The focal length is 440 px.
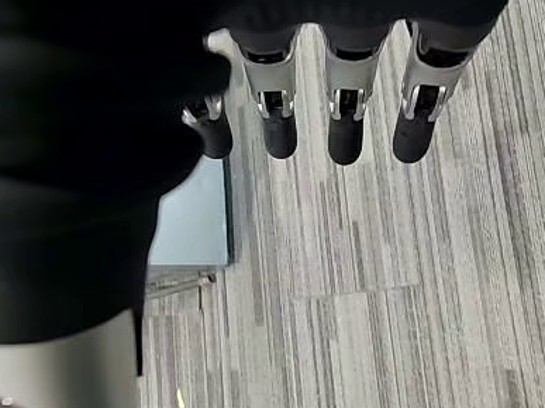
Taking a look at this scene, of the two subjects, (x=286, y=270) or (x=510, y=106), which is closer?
(x=510, y=106)

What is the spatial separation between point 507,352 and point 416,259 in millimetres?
179

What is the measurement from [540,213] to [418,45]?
1.683ft

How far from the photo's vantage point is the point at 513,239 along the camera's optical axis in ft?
1.820

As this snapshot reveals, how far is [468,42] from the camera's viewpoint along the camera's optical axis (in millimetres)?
115

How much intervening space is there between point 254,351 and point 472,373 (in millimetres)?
453

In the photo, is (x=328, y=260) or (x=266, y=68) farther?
(x=328, y=260)

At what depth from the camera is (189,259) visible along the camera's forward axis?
877 mm

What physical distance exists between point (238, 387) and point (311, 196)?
43.9cm

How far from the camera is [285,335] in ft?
2.732

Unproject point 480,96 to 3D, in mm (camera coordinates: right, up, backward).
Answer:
(287, 147, -612)

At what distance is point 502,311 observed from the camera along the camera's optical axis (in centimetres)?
55.3

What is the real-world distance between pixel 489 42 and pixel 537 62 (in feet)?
0.241

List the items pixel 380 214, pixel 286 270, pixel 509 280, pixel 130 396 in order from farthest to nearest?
pixel 286 270 → pixel 380 214 → pixel 509 280 → pixel 130 396

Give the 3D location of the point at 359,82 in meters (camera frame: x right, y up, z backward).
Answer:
(0.029, 0.040, -0.152)

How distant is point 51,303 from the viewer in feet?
0.182

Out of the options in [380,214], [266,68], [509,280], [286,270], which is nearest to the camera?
[266,68]

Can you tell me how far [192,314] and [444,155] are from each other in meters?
0.691

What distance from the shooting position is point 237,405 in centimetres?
91.2

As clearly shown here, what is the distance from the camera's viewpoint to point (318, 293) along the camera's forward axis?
30.79 inches

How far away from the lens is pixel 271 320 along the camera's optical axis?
86.3cm

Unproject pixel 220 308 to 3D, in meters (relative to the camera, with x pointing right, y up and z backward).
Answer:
(-0.115, -0.234, -0.979)

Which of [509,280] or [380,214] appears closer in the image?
[509,280]
